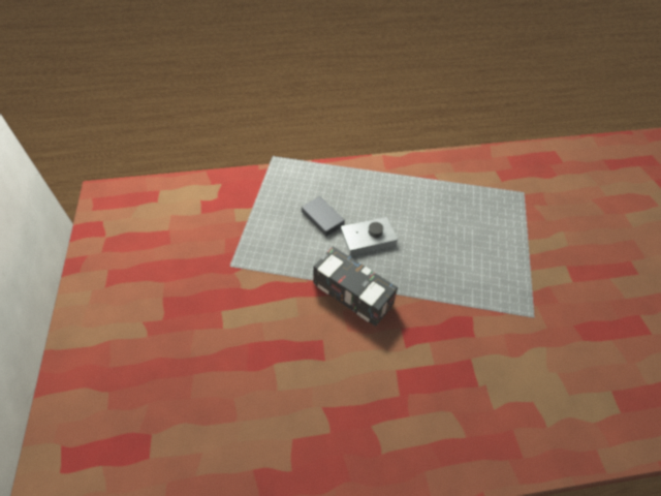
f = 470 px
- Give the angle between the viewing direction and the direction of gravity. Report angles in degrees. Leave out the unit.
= 37
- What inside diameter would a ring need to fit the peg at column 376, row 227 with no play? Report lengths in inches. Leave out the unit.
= 1
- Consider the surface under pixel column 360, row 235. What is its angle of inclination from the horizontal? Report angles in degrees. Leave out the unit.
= 1
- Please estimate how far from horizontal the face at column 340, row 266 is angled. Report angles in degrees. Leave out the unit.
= 0
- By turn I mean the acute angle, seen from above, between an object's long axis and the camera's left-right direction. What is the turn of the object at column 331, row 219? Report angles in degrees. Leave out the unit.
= 52
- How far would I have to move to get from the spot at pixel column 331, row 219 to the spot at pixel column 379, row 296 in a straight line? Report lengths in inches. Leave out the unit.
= 7
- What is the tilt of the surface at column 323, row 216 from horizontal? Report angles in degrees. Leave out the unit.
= 0
